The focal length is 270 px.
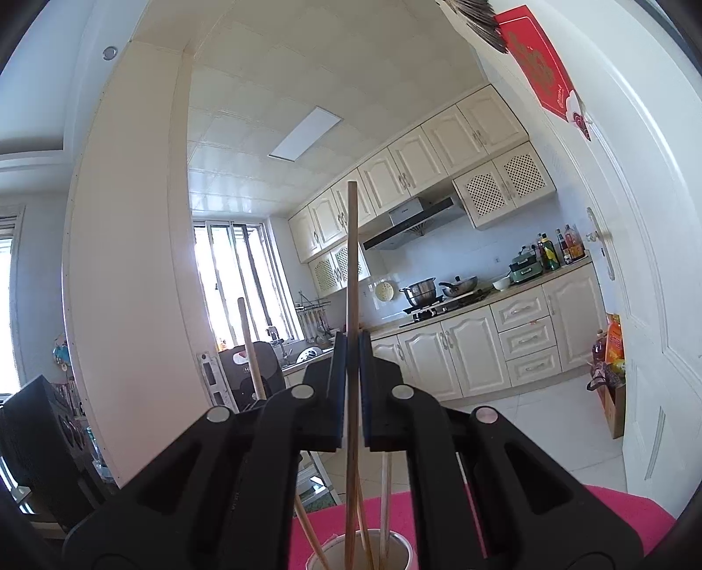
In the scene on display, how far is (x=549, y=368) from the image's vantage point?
1.448 meters

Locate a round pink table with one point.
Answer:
[640,514]

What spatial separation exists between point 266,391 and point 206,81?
1555 millimetres

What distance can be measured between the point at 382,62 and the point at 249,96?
2.792 ft

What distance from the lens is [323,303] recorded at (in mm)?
3089

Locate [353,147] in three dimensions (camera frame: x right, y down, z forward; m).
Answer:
(0.004, -1.091, 2.237)

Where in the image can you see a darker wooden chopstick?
(351,264)

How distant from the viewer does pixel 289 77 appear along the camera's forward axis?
1.266 metres

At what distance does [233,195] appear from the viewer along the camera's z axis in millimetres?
2308

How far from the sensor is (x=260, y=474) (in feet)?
0.150

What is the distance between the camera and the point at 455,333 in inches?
74.86

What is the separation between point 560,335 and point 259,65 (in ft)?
8.171

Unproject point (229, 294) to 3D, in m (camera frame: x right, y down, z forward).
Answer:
(-1.217, 0.241, 2.457)

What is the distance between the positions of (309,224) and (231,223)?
2.871ft

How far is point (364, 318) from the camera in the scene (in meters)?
3.039

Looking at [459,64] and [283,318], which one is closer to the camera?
[459,64]

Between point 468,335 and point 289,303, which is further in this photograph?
point 289,303

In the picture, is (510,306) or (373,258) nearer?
(510,306)

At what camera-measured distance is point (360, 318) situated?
306.9 centimetres
